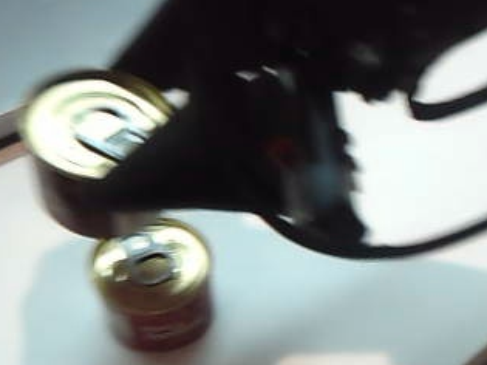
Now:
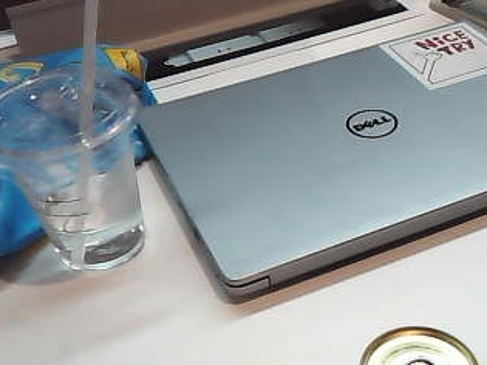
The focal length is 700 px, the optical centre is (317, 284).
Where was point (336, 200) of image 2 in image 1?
[50, 42]
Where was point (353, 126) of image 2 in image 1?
out of view
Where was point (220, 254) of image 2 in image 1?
out of view
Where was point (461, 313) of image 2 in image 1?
hidden
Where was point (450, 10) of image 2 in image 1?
out of view
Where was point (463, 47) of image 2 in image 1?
out of view
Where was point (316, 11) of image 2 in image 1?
out of view
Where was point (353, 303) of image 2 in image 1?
hidden
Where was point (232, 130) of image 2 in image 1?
out of view
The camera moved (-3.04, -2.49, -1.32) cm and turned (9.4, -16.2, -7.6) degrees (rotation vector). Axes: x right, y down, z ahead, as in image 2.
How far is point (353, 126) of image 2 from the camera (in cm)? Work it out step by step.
Match in image 1: out of view, so can't triangulate
Estimated depth ≈ 54.2 cm
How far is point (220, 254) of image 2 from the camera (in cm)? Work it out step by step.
Match in image 1: out of view, so can't triangulate
Estimated depth ≈ 44.4 cm
